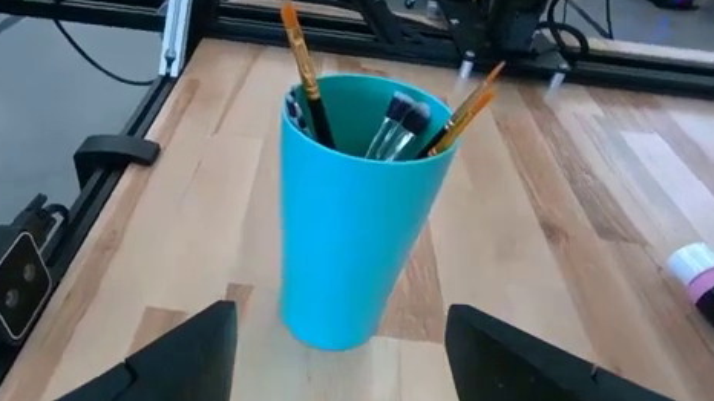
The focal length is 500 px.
Q1. If the teal cup tows the white cap at (691,259) behind it, which way is the pair heading in the image, left or right?
A1. Left.

Q2. To list the teal cup ahead of the white cap at (691,259) when naming things across the image from one edge to the other, which edge, left or right, do you begin at?
A2. Left.

